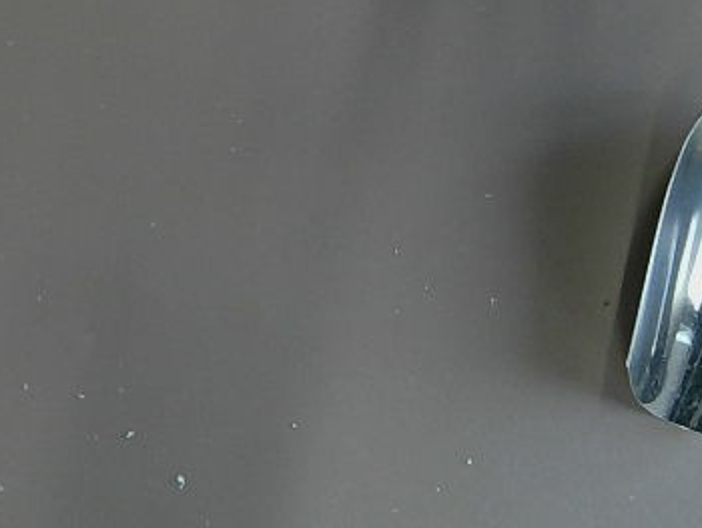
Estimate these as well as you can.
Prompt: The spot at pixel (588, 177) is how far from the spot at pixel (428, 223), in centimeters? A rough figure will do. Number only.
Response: 7

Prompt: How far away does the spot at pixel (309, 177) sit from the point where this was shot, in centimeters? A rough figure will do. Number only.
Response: 37

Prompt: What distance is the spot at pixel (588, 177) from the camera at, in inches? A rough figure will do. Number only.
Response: 15

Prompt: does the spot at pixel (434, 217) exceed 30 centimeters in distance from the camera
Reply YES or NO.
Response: YES.

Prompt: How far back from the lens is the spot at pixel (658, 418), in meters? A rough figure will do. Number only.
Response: 0.37

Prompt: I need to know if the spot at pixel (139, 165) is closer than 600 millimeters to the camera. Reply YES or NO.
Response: YES.

